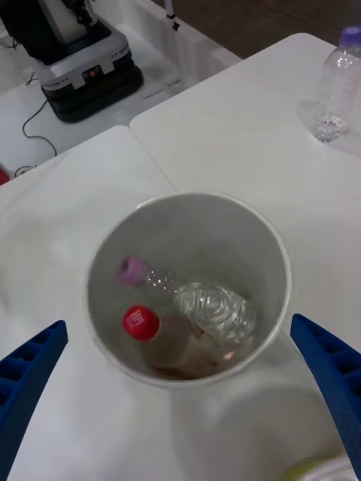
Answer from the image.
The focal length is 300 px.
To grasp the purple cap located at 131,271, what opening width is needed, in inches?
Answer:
1.2 in
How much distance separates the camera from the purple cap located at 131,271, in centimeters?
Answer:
35.3 cm
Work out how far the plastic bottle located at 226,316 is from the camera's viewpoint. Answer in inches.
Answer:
15.0 in
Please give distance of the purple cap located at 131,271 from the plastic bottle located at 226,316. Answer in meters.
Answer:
0.135 m
